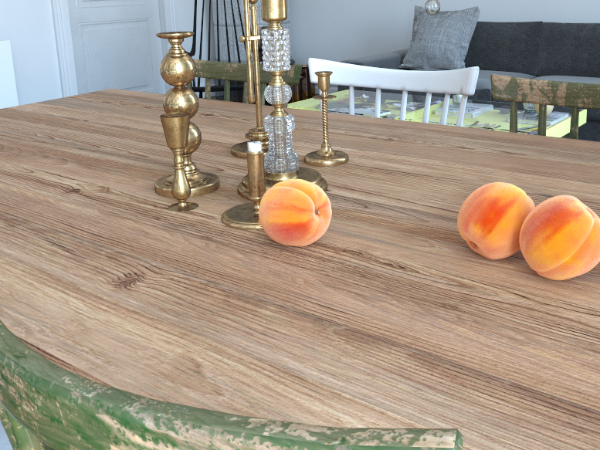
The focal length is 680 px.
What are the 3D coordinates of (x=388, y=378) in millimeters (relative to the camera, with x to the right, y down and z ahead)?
(71, 121, 558)

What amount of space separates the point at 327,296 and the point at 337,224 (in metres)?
0.22

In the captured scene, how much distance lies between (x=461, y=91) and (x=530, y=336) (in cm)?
92

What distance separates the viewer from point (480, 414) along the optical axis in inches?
20.0

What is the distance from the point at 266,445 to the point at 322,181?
745 mm

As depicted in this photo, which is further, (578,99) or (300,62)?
(300,62)

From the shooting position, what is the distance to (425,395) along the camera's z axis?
533 millimetres

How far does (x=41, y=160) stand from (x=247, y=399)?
0.93 meters

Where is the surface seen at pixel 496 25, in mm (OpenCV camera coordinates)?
(1403, -1424, 4677)

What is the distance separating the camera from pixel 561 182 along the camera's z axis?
1029 mm

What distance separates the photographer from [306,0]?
6102mm

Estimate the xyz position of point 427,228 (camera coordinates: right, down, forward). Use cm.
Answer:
(16, 0, 88)

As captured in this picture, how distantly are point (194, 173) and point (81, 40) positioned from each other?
15.5 feet

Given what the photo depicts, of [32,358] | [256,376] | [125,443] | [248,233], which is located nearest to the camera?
[125,443]

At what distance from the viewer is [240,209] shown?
956 millimetres

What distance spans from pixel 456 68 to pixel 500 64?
34 cm

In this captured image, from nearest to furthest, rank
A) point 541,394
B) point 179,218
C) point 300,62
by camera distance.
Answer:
point 541,394, point 179,218, point 300,62

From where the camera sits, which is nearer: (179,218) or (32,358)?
(32,358)

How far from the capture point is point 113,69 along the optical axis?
18.4 feet

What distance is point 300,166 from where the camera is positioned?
3.90 feet

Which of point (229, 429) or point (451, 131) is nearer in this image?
point (229, 429)

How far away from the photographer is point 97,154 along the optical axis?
1333mm

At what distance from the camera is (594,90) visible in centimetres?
130
